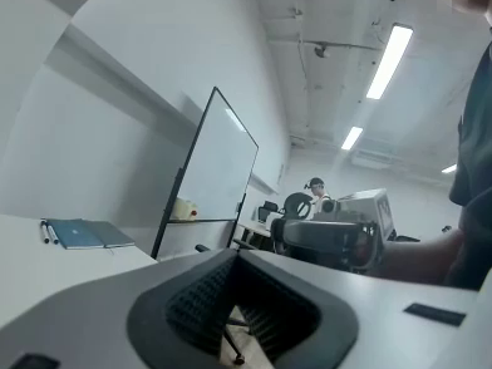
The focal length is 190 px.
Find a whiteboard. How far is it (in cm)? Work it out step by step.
Position in the image: (217, 170)
Edges: (202, 219), (235, 115)
Size in pixels = sqrt((235 - 202)**2 + (219 - 115)**2) = 109 px
Actual size ~ 85.2 cm
Distance = focal length * actual size / size in pixels = 190 * 85.2 / 109 = 148.5 cm
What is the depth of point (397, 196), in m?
3.727
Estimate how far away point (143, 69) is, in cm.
83.1
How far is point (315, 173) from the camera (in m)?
4.676
